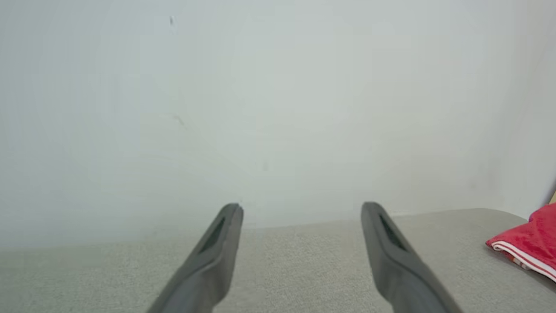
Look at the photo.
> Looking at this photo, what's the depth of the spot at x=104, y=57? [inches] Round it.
The camera is 19 in from the spot at x=104, y=57.
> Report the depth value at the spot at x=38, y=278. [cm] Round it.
I'd estimate 26 cm.
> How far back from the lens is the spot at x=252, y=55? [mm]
Maybe 570 mm.
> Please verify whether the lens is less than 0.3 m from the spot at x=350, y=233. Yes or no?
No
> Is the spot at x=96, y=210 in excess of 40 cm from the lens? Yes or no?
Yes
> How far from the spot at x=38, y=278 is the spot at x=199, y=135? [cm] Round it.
Around 35 cm.
